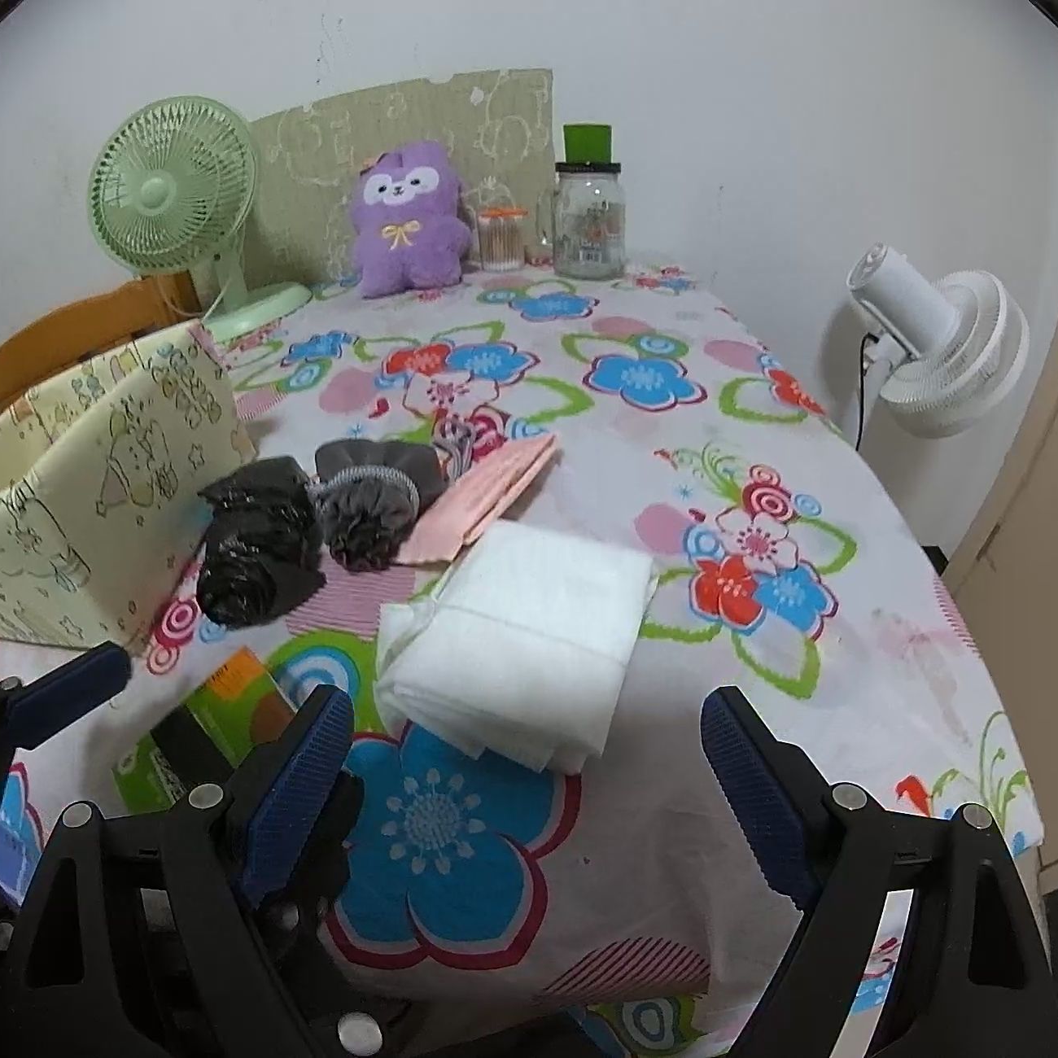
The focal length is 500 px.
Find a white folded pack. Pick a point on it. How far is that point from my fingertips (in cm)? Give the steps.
Where the fingertips would meet: pixel (530, 696), depth ≈ 12.9 cm
White folded pack: pixel (521, 643), depth ≈ 14.9 cm
Forward = object depth − fingertip depth = 14.9 − 12.9 = 2.0 cm
Right of the fingertips ≈ -0.3 cm
Down from the fingertips ≈ -1.1 cm
Straight-line distance = √(forward² + right² + down²) = √(2.0² + (-0.3)² + (-1.1)²) = 2.3 cm
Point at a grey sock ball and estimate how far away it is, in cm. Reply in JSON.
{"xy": [370, 496], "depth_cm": 19.2}
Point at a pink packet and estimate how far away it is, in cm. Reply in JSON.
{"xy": [484, 500], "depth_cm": 20.4}
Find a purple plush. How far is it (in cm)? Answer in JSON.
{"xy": [411, 216], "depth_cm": 46.0}
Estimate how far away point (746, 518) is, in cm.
21.9
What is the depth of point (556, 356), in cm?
34.6
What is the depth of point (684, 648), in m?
0.172
